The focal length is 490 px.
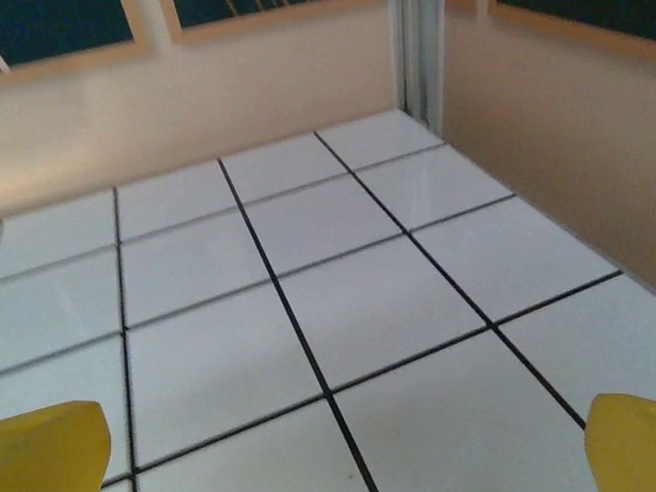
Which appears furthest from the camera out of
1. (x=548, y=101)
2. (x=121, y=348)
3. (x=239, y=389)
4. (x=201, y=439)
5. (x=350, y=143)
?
(x=350, y=143)

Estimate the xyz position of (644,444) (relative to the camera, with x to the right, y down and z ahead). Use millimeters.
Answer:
(50, 31, 75)

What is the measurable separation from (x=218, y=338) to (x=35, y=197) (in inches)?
11.64

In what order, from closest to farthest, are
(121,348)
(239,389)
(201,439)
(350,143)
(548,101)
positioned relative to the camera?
(201,439), (239,389), (121,348), (548,101), (350,143)

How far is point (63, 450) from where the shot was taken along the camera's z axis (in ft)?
0.266

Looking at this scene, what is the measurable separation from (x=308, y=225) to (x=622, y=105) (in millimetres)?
229

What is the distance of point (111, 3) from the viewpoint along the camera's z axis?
0.410 metres

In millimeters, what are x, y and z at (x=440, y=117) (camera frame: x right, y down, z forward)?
(125, -142, 537)

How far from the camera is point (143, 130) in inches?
18.52

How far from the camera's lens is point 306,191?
408 mm

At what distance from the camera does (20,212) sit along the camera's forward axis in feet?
1.518

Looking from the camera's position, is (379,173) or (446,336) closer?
(446,336)

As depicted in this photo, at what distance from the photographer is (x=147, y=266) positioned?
354 millimetres

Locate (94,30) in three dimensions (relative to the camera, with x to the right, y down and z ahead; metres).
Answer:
(-0.200, -0.185, 0.416)

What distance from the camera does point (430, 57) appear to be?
502 mm

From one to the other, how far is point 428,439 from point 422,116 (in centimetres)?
40.0

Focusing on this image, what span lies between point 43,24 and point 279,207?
0.815 feet

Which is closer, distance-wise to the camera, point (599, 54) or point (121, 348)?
point (121, 348)

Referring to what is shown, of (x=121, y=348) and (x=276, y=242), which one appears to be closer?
(x=121, y=348)

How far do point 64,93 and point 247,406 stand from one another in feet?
1.120

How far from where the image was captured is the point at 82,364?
28.7 centimetres

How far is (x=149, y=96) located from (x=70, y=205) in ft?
0.405

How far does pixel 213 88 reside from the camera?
0.475m
